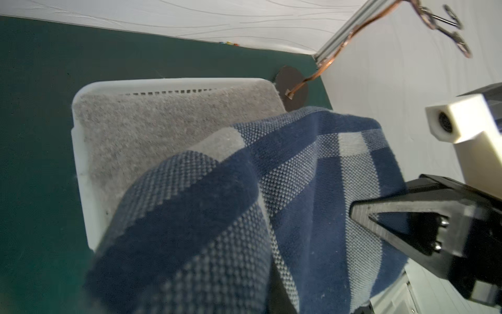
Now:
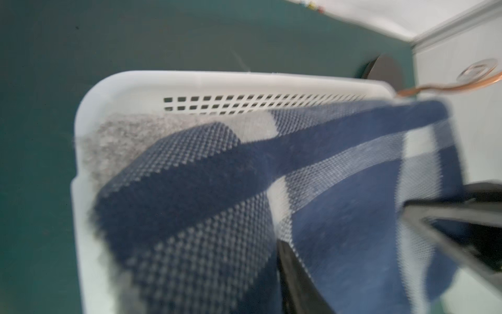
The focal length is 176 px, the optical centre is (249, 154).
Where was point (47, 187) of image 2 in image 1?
[49, 163]
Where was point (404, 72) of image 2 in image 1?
[311, 76]
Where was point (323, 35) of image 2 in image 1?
[238, 59]
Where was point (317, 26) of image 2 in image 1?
[233, 54]
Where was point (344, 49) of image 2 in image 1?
[256, 66]
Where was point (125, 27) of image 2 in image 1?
[97, 69]
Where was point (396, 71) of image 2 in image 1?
[299, 75]
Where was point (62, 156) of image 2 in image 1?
[58, 144]
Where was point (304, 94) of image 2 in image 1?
[208, 89]
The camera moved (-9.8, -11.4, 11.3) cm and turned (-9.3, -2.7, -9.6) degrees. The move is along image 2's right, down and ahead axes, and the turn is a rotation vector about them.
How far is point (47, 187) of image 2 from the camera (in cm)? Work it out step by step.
In image 1: (49, 163)
Lens distortion: small
Without the rotation = (49, 163) rotated by (9.3, 2.7, 9.6) degrees = (67, 103)
Shift in y = 103 − 187 = -84 px
Pixels from centre = 103 − 154 = -51 px
Depth = (focal length × move down − pixels from centre × move ahead) ÷ shift = (176 × (-11.4) − (-51) × 11.3) ÷ (-84) = (-2006.4 − (-576.3)) ÷ (-84) = -1430.1 ÷ (-84) = 17.0 cm
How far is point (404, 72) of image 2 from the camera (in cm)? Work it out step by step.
In image 1: (311, 76)
Lens distortion: small, but non-square pixels can throw off triangulation
Estimated depth ≈ 43.9 cm
